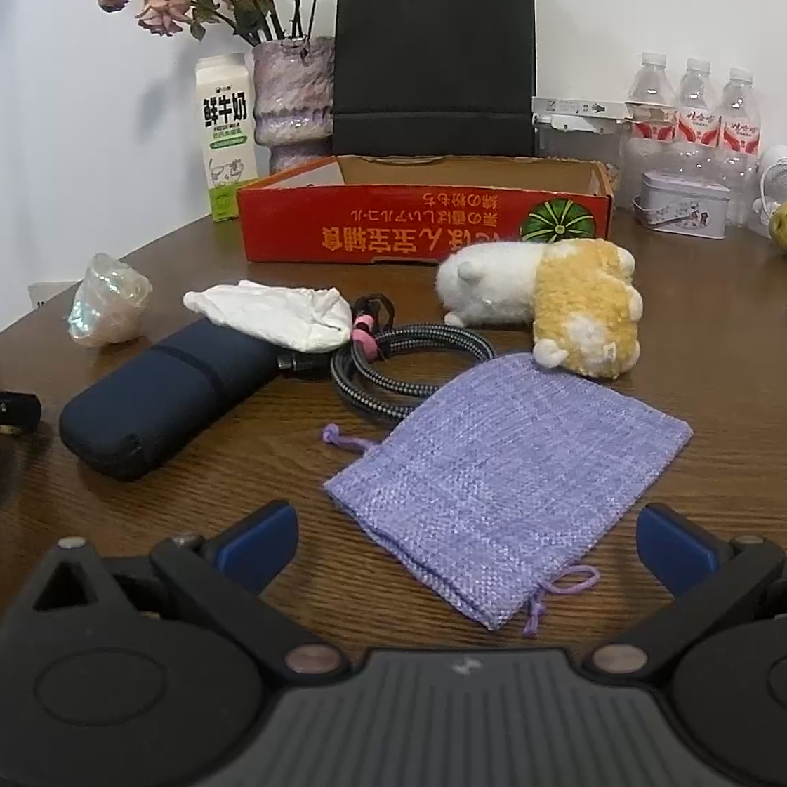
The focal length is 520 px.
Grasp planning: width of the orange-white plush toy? roughly 0.055 m
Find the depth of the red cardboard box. roughly 0.403 m
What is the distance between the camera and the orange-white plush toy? roughly 0.246 m
